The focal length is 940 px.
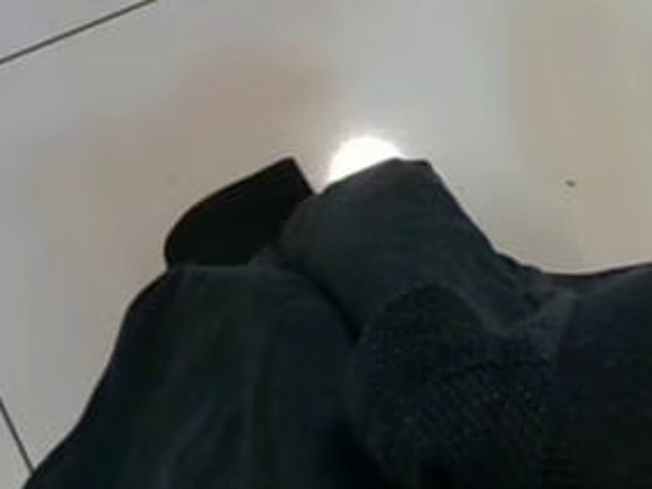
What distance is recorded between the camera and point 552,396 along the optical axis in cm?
7.8

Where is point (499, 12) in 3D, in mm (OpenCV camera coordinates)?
(129, -171, 680)

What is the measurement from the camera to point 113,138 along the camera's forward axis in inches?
26.16

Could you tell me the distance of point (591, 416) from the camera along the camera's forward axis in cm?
7.6

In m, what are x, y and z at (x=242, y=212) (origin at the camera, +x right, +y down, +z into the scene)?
(-0.056, -0.021, 0.653)

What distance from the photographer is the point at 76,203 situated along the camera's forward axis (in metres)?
0.657

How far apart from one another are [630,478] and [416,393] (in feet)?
0.065

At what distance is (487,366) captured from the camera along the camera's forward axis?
0.081m

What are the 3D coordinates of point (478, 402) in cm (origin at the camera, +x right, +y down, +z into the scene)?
(1.3, 1.4, 7.8)

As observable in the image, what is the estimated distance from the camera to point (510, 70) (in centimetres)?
67.4

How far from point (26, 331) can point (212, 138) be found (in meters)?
0.178

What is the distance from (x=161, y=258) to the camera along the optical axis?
0.649m

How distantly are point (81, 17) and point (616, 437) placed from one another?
65.7cm

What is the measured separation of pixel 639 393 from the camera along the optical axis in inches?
3.07

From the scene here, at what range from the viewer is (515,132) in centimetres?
66.7

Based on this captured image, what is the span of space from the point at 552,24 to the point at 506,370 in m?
0.642

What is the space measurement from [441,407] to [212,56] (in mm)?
619
